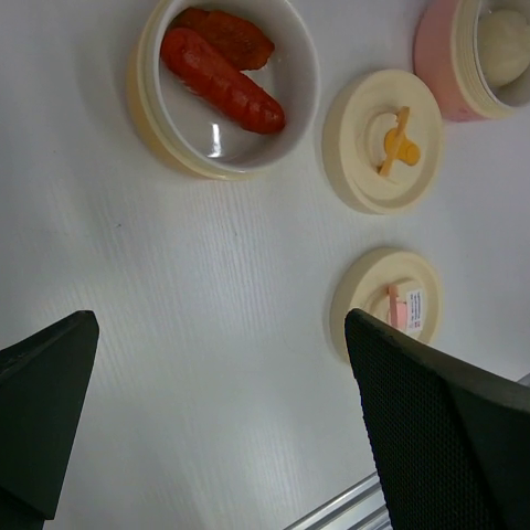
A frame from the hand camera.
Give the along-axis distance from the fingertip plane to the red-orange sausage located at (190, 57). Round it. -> 16 cm
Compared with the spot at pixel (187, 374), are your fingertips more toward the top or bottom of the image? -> top
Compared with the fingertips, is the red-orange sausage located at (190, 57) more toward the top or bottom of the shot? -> top
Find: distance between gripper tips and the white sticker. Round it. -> 30 cm
